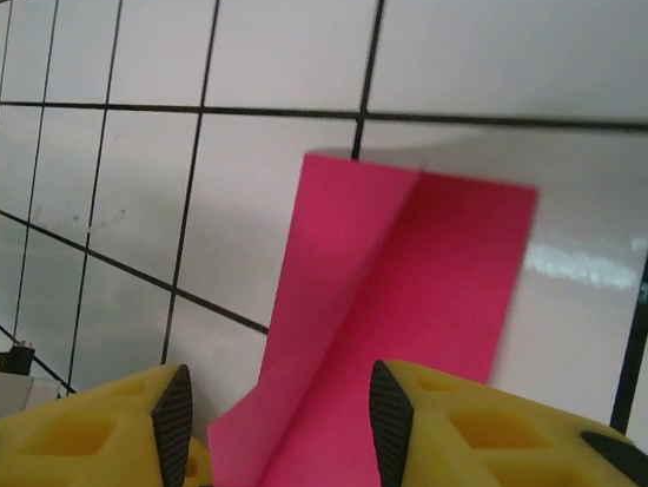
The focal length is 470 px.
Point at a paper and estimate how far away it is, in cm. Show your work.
Pixel: (403, 260)
Endpoints: (276, 303), (487, 378)
Apparent span = √((487 - 276)² + (378 - 303)²) = 224 px
Real span ≈ 9.0 cm
Depth = focal length × real span / apparent span = 470 × 9.0 / 224 = 18.9 cm
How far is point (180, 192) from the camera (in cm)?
26.0
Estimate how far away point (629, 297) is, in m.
0.13
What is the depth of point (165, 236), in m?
0.27
